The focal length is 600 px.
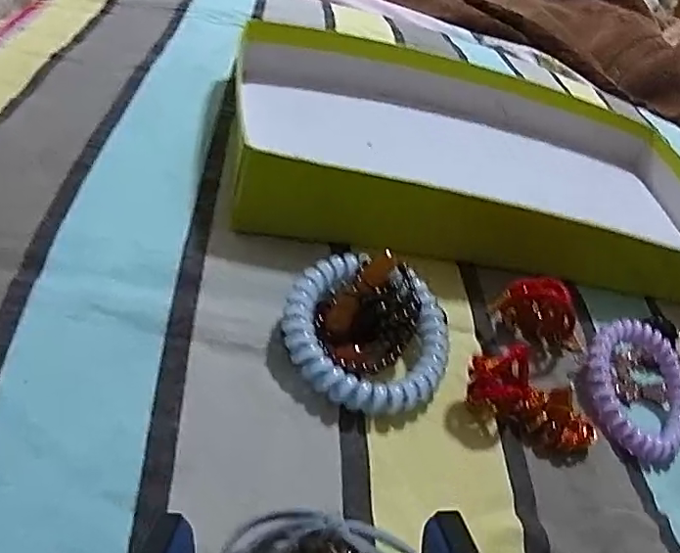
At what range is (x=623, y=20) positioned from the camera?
29.66 inches

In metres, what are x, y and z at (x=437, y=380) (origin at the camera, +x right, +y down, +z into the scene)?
(0.029, 0.030, 0.175)

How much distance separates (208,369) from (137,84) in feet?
0.601

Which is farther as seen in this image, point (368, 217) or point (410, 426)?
point (368, 217)

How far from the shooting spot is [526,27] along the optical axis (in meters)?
0.695

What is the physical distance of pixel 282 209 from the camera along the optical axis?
8.15 inches

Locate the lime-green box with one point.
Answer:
(470, 187)

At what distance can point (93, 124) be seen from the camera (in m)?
0.244

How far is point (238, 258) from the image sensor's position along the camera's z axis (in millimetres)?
201

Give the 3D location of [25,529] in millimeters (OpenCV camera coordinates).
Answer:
(-71, 55, 114)

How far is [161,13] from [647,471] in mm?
380

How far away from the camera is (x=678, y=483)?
180mm

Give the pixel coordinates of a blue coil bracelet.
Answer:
(364, 344)

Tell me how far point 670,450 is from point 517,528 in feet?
0.248

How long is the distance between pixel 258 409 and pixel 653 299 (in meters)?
0.205

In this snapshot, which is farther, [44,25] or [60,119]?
[44,25]

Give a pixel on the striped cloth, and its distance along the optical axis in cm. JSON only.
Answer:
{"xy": [80, 325], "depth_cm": 16.2}

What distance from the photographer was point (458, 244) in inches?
8.89

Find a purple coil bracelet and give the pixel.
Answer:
[637,393]

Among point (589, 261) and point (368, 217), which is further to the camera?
point (589, 261)

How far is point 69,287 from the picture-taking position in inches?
6.74
